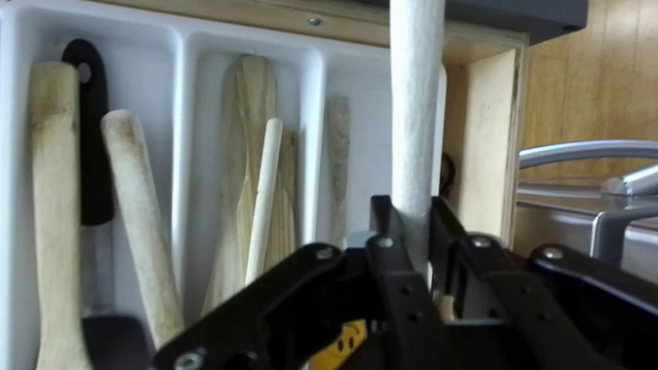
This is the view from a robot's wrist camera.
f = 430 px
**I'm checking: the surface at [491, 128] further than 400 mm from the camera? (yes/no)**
no

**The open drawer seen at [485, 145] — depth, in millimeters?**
321 mm

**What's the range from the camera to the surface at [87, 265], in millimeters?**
299 mm

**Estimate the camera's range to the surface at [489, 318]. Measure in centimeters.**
10 cm

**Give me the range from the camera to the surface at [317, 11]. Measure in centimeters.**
25 cm

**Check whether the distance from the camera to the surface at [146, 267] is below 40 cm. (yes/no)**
yes

